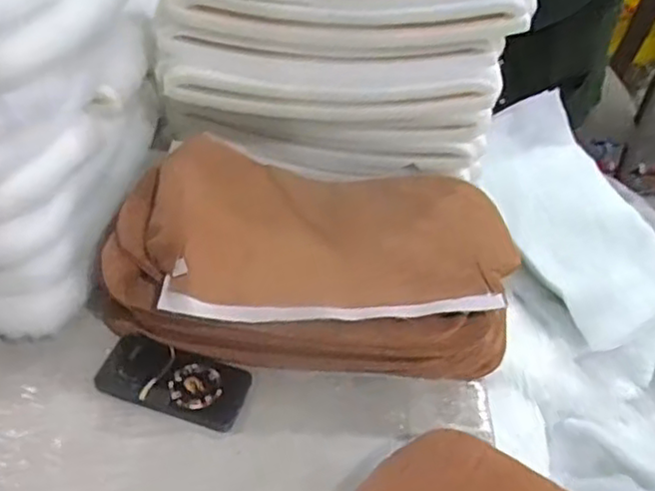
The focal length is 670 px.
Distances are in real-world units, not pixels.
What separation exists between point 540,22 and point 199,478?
4.294 feet

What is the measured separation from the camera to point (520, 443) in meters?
1.099

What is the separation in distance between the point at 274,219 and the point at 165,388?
25.5cm

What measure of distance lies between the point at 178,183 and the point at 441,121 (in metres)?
0.401

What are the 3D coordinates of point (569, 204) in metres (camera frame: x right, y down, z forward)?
(0.487, -0.083, 1.373)

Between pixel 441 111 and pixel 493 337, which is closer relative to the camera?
pixel 493 337

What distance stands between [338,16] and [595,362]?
0.845m

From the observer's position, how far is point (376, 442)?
28.88 inches

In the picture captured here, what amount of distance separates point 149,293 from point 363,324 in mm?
240

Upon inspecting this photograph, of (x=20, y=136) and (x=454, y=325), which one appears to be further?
(x=454, y=325)

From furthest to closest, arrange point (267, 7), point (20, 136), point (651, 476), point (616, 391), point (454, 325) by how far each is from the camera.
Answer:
point (616, 391)
point (651, 476)
point (267, 7)
point (454, 325)
point (20, 136)

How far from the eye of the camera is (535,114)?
1413mm

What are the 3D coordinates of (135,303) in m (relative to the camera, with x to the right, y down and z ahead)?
(-0.214, 0.065, 0.737)

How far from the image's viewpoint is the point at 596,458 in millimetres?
1102

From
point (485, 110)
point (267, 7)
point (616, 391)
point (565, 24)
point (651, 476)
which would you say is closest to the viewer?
point (267, 7)

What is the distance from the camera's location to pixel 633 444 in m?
1.128

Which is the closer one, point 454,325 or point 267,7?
point 454,325

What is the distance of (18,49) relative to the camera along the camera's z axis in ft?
1.983

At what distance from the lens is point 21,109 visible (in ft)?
2.067

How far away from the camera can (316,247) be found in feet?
2.773

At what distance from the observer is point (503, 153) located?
143.9 cm

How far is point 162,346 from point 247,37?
16.24 inches

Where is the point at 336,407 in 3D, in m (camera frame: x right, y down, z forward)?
(0.011, 0.184, 0.761)
